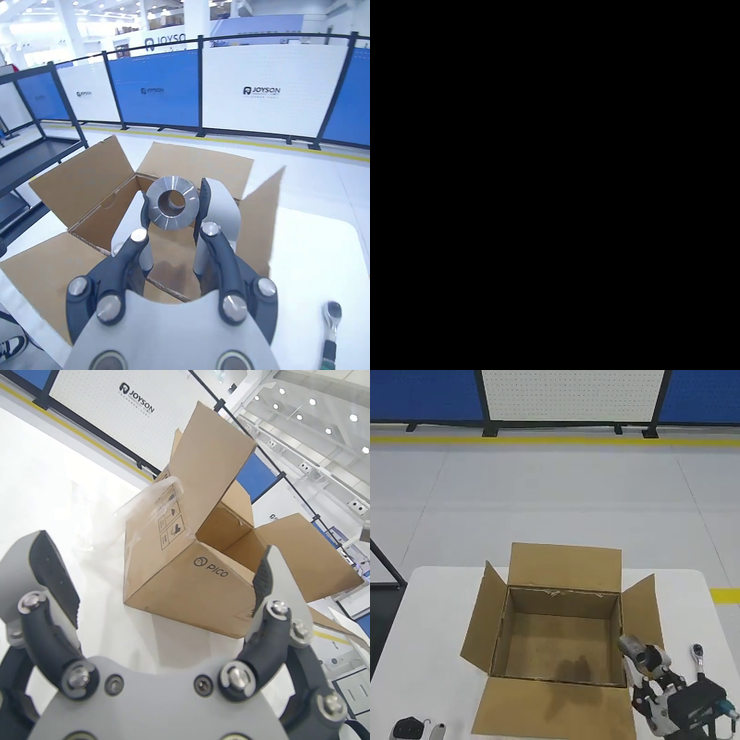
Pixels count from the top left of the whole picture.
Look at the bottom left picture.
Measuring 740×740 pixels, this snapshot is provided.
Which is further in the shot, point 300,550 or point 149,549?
point 300,550

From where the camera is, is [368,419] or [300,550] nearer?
[300,550]

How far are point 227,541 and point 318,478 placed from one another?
8408mm

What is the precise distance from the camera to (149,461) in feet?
7.935

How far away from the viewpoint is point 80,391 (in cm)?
172.3

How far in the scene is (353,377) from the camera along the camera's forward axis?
16.124 ft

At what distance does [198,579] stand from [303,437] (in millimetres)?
9221

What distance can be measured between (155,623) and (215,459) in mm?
260

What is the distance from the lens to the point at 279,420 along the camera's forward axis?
7.604 metres

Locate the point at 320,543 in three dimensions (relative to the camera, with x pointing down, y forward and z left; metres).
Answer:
(-0.026, 0.501, -0.301)

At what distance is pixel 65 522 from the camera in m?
0.333

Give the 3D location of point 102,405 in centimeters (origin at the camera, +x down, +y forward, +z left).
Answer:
(-148.2, 186.0, 80.1)

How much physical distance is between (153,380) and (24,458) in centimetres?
210.0

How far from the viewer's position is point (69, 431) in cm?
177.4

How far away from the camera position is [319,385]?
5.991 metres

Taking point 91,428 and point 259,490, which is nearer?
point 91,428

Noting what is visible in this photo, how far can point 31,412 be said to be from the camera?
152.8cm
